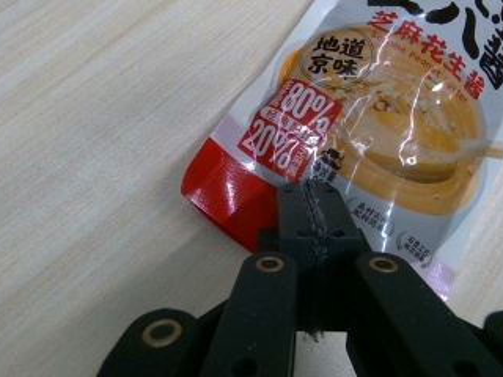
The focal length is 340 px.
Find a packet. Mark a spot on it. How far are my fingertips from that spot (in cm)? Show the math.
Where the fingertips would meet: pixel (304, 211), depth ≈ 11.4 cm
Packet: pixel (379, 110), depth ≈ 10.8 cm
Forward = object depth - fingertip depth = 10.8 - 11.4 = -0.6 cm
Right of the fingertips ≈ 2.3 cm
Down from the fingertips ≈ -3.2 cm
Distance = √(forward² + right² + down²) = √((-0.6)² + 2.3² + (-3.2)²) = 4.0 cm
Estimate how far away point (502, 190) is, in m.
0.130
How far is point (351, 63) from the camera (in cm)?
11.0
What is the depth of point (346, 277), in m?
0.077
